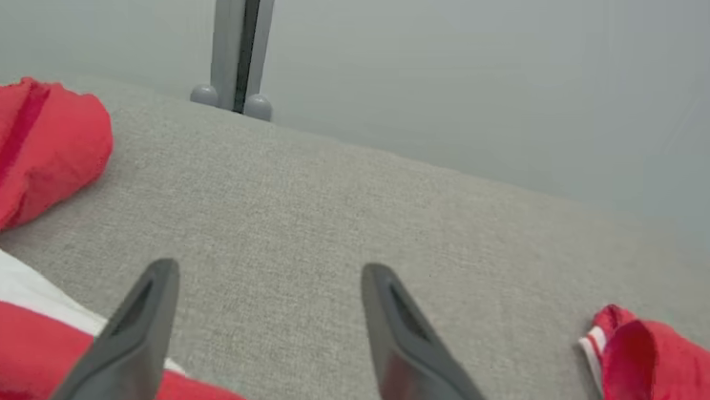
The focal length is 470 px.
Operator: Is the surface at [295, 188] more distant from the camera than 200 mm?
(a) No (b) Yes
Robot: b
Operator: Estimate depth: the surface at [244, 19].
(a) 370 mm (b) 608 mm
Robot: b
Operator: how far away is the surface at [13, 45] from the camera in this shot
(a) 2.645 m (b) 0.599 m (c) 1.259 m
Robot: b
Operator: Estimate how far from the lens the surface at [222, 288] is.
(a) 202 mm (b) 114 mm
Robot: a
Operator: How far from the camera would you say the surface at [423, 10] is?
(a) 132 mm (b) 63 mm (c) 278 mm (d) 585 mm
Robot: d
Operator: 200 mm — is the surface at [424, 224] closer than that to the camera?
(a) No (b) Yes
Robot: a
